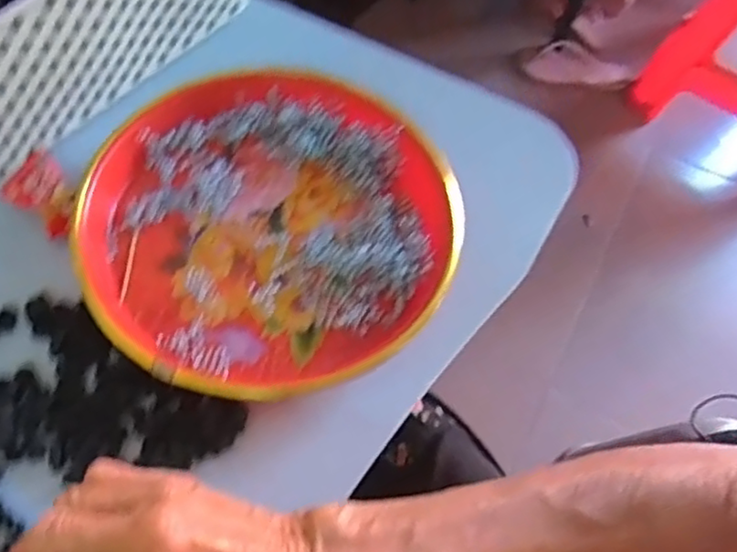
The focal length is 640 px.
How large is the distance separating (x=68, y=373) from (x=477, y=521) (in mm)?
226

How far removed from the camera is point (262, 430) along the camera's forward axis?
341 mm

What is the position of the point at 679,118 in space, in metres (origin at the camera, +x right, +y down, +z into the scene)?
(0.620, -0.317, 1.469)

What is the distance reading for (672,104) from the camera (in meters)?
1.465

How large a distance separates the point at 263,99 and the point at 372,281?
14.7cm

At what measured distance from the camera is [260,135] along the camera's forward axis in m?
0.429

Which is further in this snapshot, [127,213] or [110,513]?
[127,213]

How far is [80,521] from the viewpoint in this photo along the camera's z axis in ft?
0.756

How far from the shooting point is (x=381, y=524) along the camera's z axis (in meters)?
0.278

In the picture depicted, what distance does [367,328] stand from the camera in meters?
0.370

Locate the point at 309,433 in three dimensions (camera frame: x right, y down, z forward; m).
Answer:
(-0.034, 0.087, 0.349)

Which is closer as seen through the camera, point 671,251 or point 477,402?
point 477,402

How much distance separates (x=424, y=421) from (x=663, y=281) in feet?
3.273

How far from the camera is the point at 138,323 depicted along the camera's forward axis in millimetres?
356

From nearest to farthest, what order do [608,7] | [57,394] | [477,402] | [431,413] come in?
[57,394] < [431,413] < [477,402] < [608,7]

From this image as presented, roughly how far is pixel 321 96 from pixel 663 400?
3.819 feet

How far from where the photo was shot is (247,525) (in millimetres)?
256

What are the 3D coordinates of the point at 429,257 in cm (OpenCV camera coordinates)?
(3.2, -1.0, 37.8)

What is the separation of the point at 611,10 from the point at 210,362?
1650mm

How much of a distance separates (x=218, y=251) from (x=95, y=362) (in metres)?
0.098

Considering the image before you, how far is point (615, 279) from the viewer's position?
4.592ft

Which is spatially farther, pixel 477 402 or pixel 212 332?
pixel 477 402

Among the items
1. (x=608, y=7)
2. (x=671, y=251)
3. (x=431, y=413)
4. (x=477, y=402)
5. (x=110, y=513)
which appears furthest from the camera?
(x=608, y=7)
